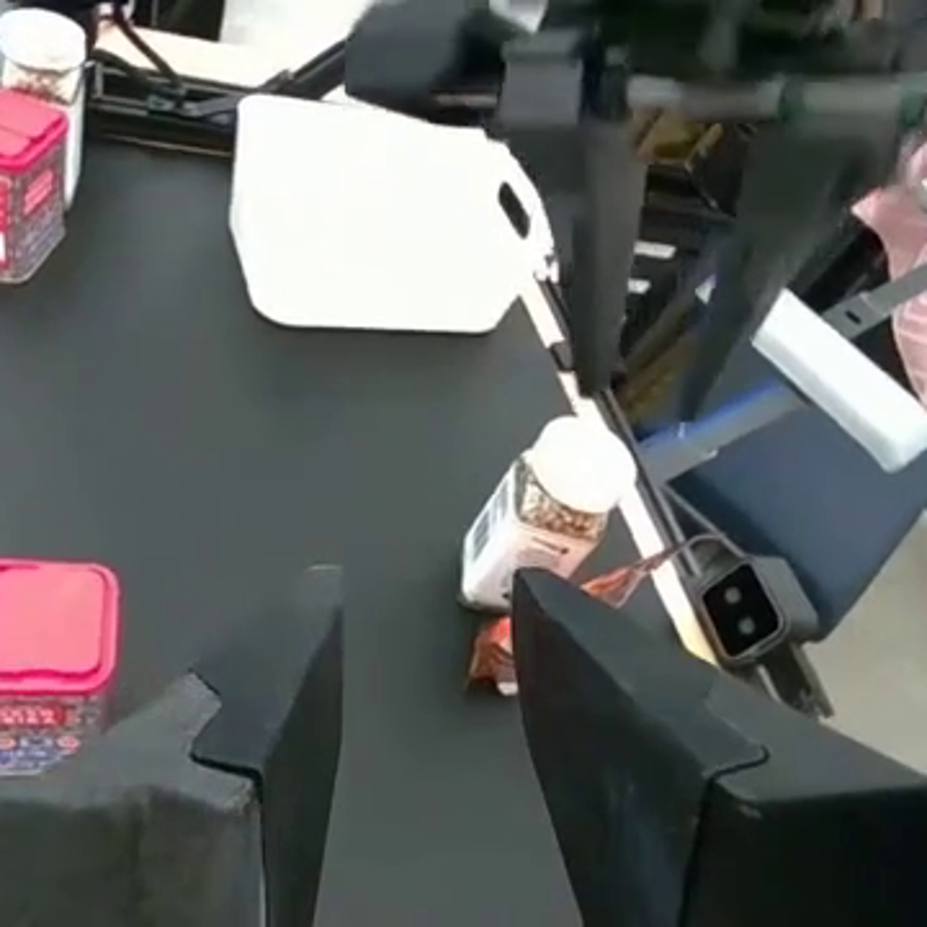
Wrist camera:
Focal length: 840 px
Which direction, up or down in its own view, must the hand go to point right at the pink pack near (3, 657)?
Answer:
down
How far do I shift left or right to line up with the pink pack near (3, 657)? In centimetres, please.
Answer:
12.0 centimeters to the left
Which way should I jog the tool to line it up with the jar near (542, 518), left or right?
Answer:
right
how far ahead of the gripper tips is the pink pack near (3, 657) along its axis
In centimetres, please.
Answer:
13.0 centimeters
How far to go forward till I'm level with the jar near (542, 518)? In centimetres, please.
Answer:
24.5 centimeters
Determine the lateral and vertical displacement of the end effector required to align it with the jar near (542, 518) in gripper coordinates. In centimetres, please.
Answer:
7.3 centimeters to the right / 9.0 centimeters down
